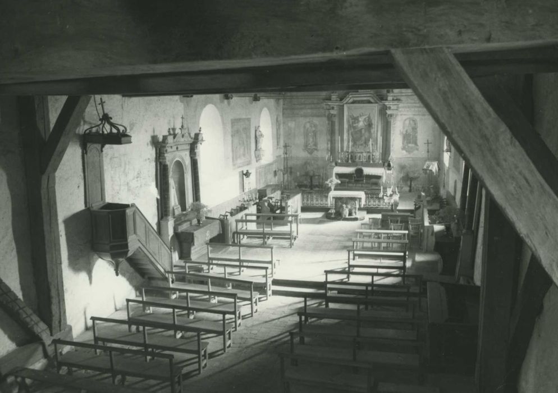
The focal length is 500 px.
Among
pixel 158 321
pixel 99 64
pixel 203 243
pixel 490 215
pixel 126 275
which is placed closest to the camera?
pixel 99 64

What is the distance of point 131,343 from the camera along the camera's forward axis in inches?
277

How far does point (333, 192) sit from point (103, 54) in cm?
1773

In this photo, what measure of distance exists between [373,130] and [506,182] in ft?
70.1

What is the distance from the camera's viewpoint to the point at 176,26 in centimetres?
259

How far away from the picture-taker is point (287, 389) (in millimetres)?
6645

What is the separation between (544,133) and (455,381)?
13.4ft

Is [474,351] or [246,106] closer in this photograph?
[474,351]

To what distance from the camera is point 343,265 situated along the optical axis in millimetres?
12867

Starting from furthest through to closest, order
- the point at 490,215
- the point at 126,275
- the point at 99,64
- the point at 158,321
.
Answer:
the point at 126,275 → the point at 158,321 → the point at 490,215 → the point at 99,64

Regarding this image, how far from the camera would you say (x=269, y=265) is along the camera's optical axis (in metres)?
12.9

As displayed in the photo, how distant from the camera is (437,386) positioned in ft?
22.7

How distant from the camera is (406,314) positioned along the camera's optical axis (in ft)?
28.2

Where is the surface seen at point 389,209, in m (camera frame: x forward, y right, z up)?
(20.11, 4.40, -0.50)

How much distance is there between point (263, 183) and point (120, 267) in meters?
10.9

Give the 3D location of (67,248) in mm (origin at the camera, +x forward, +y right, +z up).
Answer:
(9023, -3786, -940)

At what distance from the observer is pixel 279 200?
18.8 meters

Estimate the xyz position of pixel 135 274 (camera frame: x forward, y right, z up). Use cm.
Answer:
(1134, -323, -175)

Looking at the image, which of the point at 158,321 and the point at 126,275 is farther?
the point at 126,275

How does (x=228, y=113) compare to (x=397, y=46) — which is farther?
(x=228, y=113)

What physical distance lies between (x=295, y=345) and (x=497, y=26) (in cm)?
598

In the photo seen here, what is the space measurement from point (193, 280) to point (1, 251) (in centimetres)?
477

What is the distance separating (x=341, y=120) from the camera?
23359 millimetres
